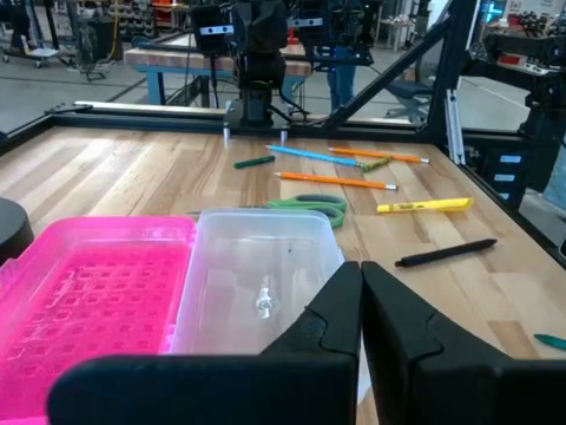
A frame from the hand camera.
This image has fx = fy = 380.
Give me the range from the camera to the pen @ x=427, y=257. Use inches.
16.5 inches.
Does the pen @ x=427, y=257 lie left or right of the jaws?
Right.
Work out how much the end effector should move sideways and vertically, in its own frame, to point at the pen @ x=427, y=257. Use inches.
3.8 inches to the right / 5.1 inches down.
